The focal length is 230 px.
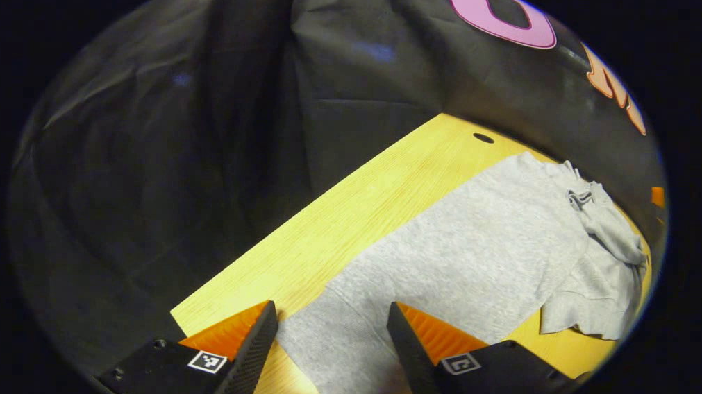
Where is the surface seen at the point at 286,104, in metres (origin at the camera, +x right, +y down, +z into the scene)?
(-0.170, -0.294, 0.546)

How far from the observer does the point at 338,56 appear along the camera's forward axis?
1.618 feet

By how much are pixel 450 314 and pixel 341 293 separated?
3.45 inches

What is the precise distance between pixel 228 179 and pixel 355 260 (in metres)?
0.39

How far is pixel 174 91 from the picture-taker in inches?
9.19

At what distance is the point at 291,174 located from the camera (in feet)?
2.19

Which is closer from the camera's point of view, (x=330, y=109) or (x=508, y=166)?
(x=508, y=166)

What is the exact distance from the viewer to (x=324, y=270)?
0.558 ft

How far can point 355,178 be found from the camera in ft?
0.94

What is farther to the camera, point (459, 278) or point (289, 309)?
point (459, 278)

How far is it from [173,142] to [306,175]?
18.95 inches

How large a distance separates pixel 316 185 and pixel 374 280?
2.138 feet

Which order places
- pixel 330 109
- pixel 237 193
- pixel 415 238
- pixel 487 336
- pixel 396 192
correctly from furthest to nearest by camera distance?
1. pixel 330 109
2. pixel 237 193
3. pixel 396 192
4. pixel 415 238
5. pixel 487 336

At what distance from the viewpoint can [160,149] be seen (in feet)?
0.84

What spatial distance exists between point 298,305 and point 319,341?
0.04m

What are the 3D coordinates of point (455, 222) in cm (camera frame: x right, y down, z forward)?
(11.2, 2.8, 21.7)

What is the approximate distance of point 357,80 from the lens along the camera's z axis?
0.54 meters

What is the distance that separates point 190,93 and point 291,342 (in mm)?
417

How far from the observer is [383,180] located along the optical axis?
0.28m

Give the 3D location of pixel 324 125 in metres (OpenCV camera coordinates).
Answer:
(-0.076, -0.245, 0.637)

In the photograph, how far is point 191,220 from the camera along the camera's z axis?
14.38 inches

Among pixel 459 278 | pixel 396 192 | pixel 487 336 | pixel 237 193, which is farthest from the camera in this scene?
pixel 237 193

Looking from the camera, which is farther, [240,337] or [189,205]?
[189,205]
